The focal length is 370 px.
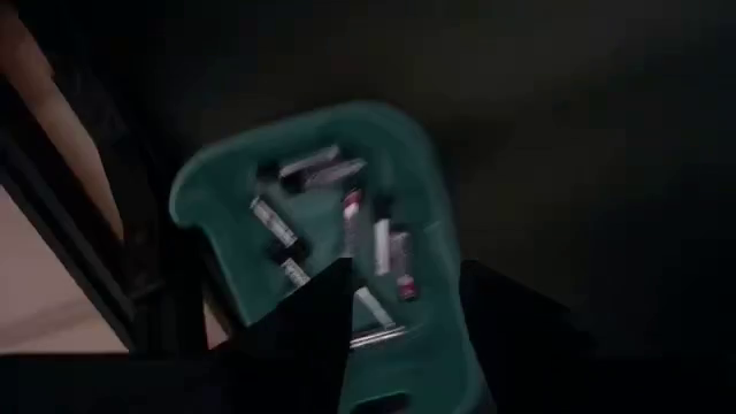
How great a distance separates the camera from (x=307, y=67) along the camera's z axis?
178 mm

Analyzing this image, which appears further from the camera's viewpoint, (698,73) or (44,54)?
(698,73)

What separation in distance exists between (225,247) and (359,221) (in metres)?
0.064

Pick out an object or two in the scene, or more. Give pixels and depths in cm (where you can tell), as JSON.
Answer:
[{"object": "teal tray", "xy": [208, 190]}, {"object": "batteries", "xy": [346, 224], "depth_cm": 18.7}]

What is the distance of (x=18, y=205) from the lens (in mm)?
176

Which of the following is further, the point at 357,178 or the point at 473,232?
the point at 473,232

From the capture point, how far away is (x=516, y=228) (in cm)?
21.4

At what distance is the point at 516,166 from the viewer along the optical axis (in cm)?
20.2

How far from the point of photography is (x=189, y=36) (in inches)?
6.71

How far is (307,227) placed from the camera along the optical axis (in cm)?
18.7

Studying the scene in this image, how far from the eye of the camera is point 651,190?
21.2 cm

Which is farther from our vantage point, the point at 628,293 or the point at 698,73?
the point at 628,293

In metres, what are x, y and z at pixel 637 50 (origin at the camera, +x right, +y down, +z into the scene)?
(0.135, -0.081, 0.186)

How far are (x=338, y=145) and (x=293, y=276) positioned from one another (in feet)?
0.235

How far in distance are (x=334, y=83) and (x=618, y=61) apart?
14.4 centimetres

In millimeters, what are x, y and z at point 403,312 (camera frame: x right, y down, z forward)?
(17, 54, 198)

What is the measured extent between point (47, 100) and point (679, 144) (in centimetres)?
31.5

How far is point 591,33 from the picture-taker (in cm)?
18.2
